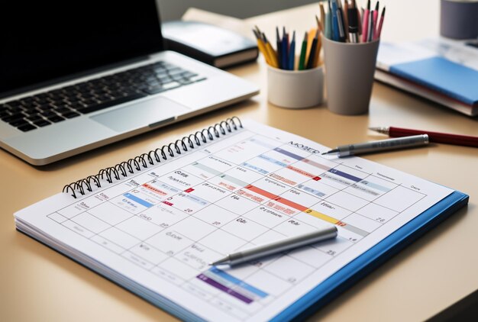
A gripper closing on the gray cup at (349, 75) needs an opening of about 0.07 m.
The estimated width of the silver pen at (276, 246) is 0.01 m.
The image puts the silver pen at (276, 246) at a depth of 1.04 m.
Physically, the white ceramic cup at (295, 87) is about 0.08 m in length.
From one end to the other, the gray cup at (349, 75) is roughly 0.10 m.
